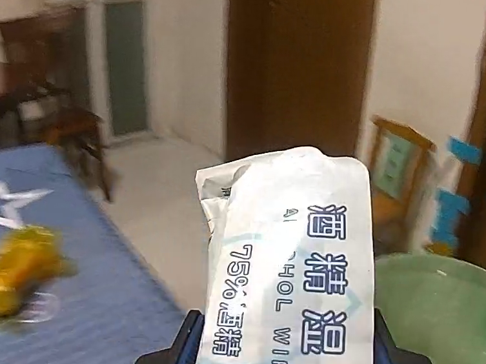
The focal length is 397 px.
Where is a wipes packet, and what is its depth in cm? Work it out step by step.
Position in the image: (285, 313)
Opposite edges: (205, 323), (373, 312)
Size in the image = sqrt((373 - 205)**2 + (323 - 312)**2) = 168 px
Physical size ~ 3.9 cm
Depth = focal length * physical size / size in the image = 397 * 3.9 / 168 = 9.2 cm
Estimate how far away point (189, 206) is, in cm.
180.0
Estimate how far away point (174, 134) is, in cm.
252.9
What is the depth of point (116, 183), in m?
1.94
